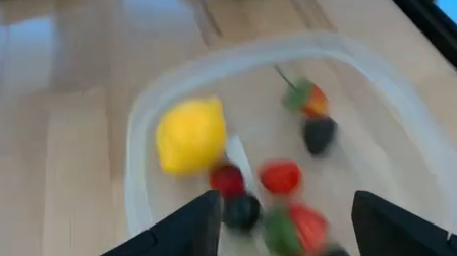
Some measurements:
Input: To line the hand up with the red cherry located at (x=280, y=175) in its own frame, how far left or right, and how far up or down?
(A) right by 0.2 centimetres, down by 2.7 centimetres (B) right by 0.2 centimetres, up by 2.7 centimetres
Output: (A) right by 0.2 centimetres, down by 2.7 centimetres
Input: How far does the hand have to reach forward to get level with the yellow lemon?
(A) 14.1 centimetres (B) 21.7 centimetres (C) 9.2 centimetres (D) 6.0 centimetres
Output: (C) 9.2 centimetres
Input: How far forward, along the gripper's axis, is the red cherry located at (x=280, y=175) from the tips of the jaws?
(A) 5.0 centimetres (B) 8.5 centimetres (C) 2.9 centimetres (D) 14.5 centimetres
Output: (B) 8.5 centimetres
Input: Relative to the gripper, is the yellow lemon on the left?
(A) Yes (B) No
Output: (A) Yes
